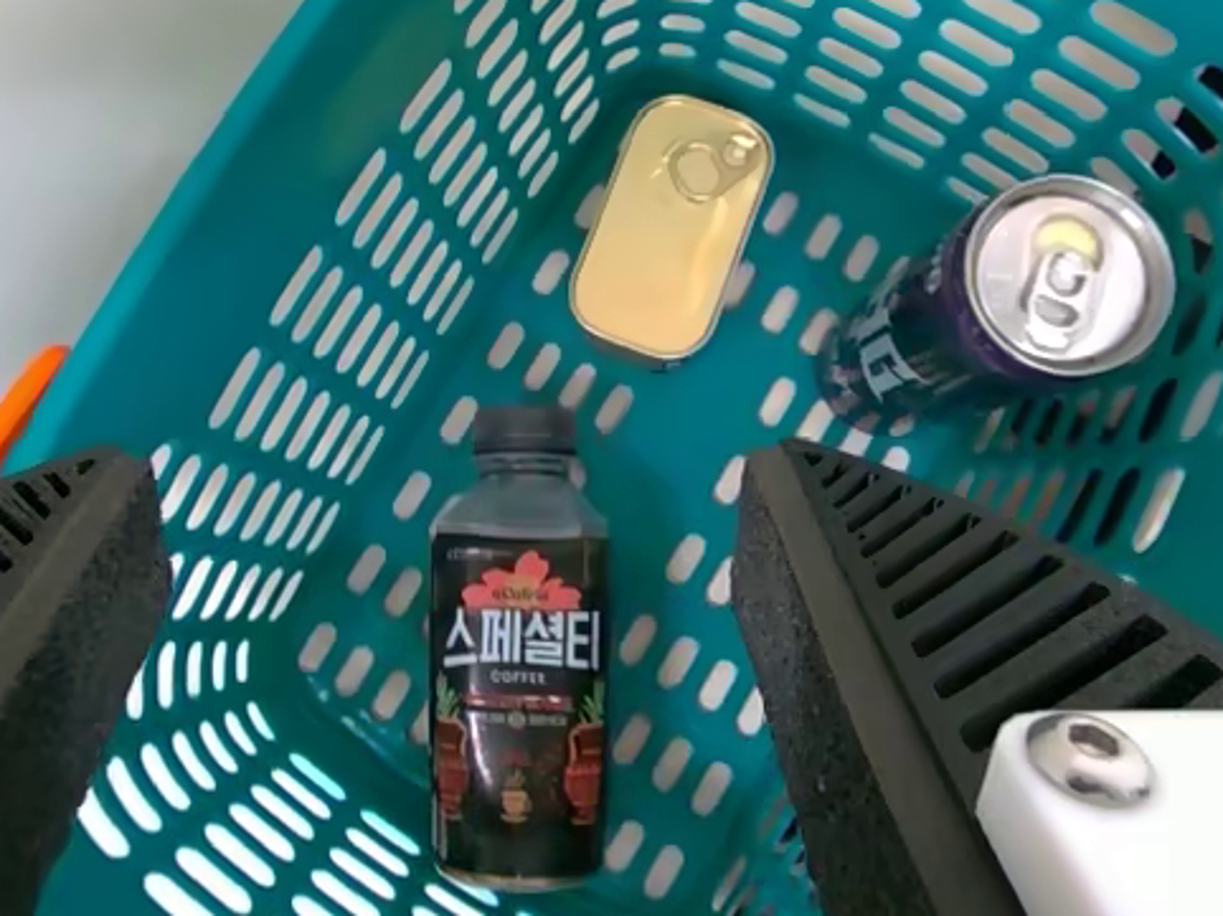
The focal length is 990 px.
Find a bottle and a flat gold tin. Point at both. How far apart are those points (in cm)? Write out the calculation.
Bottle: pixel (518, 681), depth ≈ 33.1 cm
Flat gold tin: pixel (673, 227), depth ≈ 37.6 cm
Offset across the image ≈ 16.9 cm
Depth offset = 37.6 - 33.1 = 4.5 cm
Total distance = sqrt(offset across the image^2 + depth offset^2) = sqrt(16.9^2 + 4.5^2) = 17.5 cm
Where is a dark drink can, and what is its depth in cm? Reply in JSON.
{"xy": [1006, 303], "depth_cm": 26.3}
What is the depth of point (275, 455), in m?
0.322
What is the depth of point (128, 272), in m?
0.219
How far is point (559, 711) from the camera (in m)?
0.330
